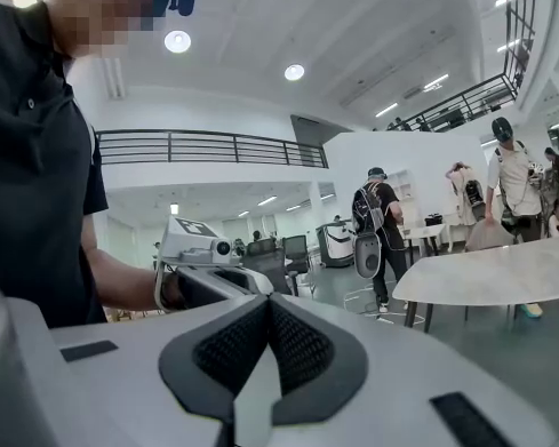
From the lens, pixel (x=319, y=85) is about 5.198 m away.
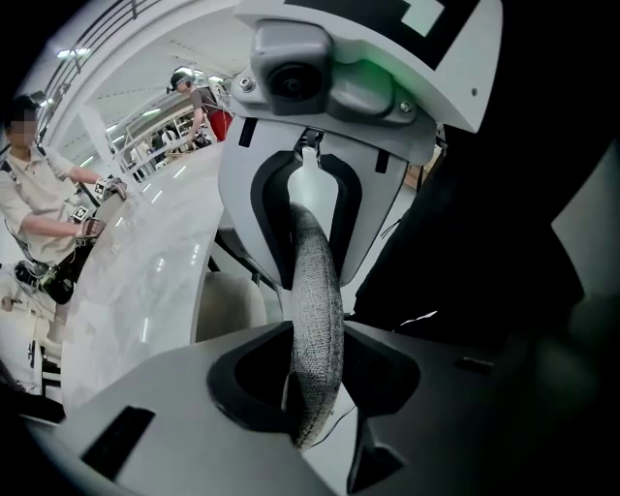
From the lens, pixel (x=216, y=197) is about 0.264 m away.
